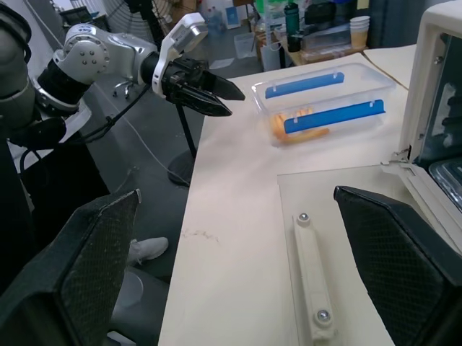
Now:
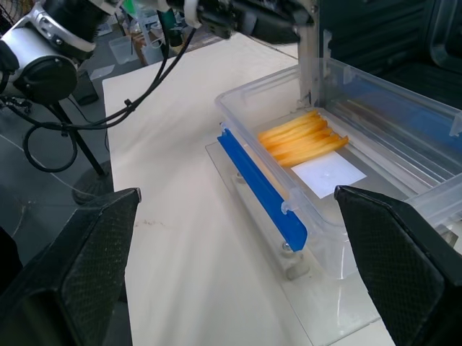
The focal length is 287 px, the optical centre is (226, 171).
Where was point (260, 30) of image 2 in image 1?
moved
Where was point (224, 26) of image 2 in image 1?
moved
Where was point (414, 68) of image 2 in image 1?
out of view
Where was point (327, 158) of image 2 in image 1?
hidden
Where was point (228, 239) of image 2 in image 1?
[269, 281]
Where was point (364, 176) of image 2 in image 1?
hidden
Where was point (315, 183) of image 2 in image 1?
hidden
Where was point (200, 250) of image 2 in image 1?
[239, 282]
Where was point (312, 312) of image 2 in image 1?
out of view
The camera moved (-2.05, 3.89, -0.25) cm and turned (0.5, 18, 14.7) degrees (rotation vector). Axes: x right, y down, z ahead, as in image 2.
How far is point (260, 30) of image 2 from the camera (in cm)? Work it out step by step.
In image 1: it moved, so can't triangulate
Estimated depth ≈ 28.0 cm
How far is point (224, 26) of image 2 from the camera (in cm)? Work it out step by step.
In image 1: it moved, so can't triangulate
Estimated depth ≈ 27.1 cm
